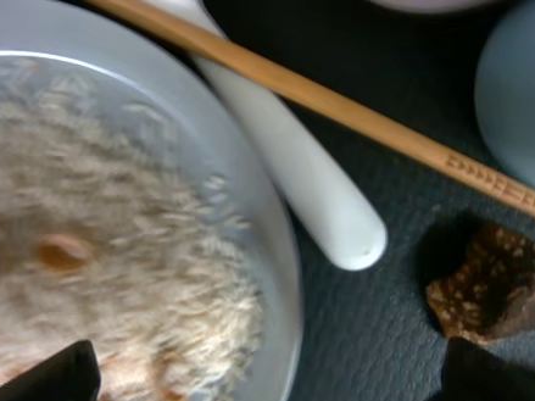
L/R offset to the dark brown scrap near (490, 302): Right: 2.7 in.
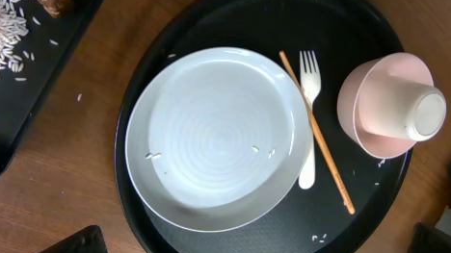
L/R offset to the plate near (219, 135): Left: 1.7 in.
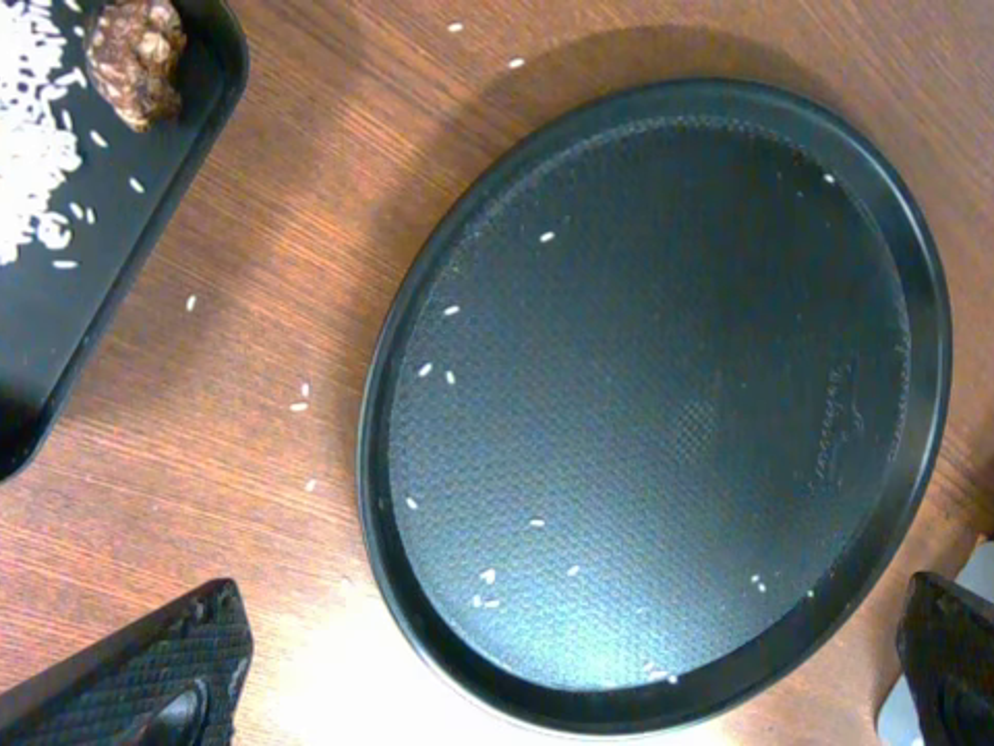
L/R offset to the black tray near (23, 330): Left: 8.1 in.
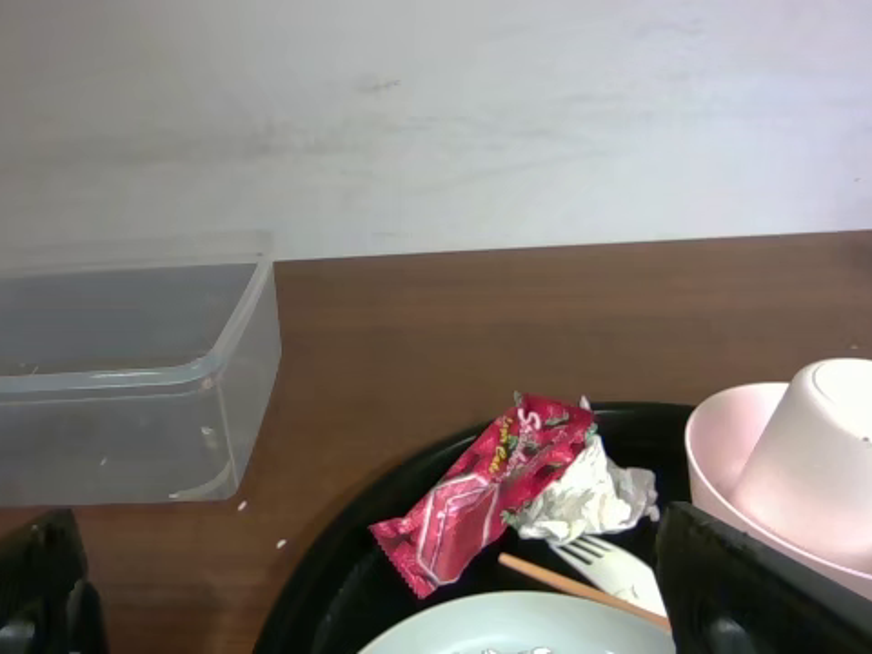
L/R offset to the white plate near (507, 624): Right: 2.2 in.
